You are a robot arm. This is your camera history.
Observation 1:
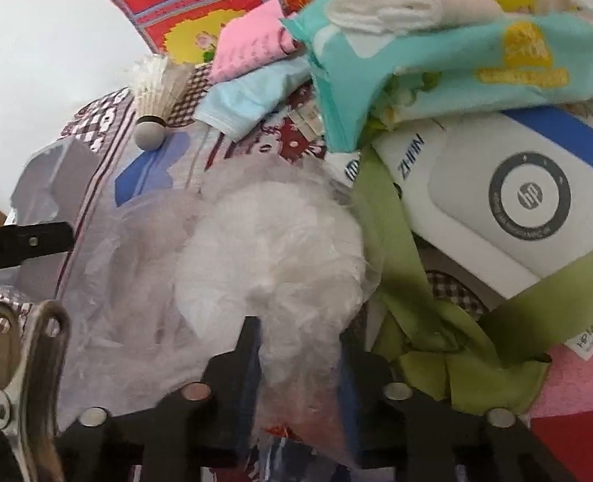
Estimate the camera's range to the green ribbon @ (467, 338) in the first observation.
12.2 cm

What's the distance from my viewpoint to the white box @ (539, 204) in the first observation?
10.3 cm

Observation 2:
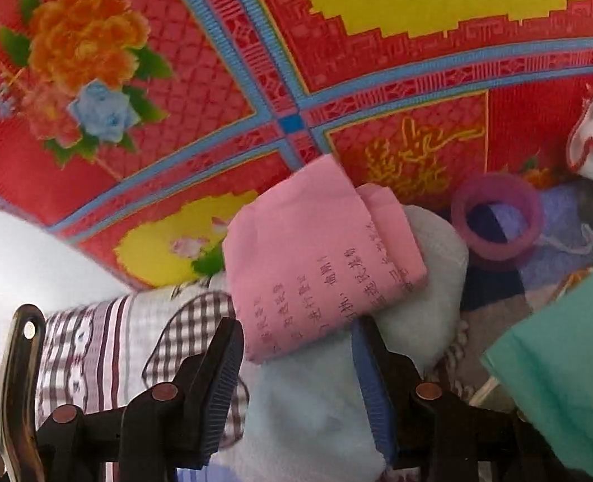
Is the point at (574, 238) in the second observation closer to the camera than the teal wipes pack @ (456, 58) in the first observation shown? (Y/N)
N

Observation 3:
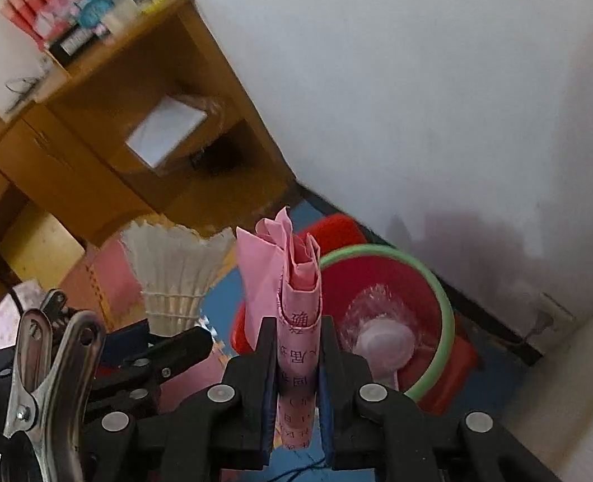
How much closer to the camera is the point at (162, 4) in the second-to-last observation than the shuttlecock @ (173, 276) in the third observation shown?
10.5 cm

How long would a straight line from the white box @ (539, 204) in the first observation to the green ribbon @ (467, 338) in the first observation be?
5.9 cm

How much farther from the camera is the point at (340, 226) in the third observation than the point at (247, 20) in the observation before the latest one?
47.6 cm

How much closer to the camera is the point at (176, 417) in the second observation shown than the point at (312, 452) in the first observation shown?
5.2 cm

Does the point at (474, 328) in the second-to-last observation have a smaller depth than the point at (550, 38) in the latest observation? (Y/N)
Y

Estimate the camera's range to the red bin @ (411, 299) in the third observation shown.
52.4 cm

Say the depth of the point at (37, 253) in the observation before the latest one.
16.0 cm

